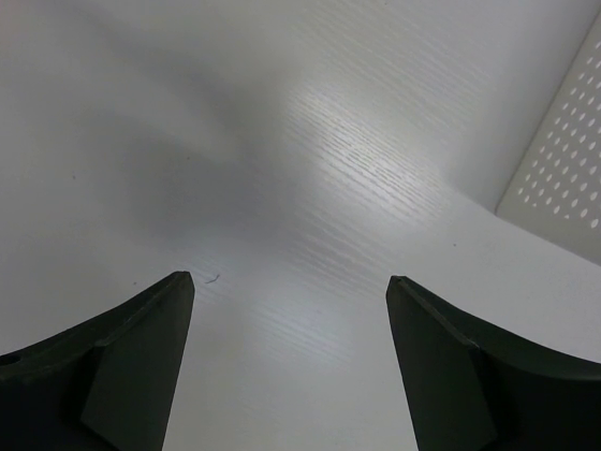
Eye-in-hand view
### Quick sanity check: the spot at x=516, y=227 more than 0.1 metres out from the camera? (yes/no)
yes

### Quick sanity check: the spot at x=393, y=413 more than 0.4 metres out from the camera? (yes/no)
no

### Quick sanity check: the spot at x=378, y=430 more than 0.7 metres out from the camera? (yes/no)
no

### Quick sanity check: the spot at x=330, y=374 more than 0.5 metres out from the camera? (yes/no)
no

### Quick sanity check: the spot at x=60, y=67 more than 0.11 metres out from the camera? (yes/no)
yes

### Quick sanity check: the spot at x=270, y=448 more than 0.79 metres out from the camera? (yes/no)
no

